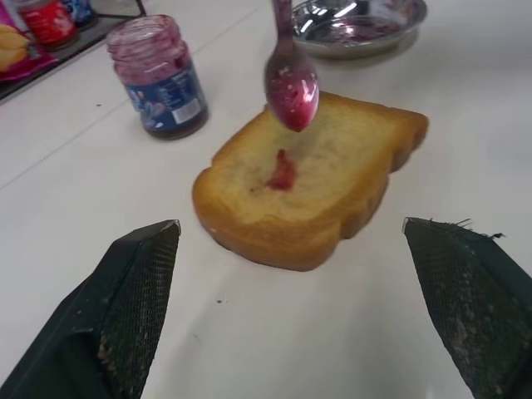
Q: If you read the photo like a line of English text, does the jam come before or after the middle?
A: before
Q: Is the jam neither left of the centre nor in the exact middle of the photo?
A: no
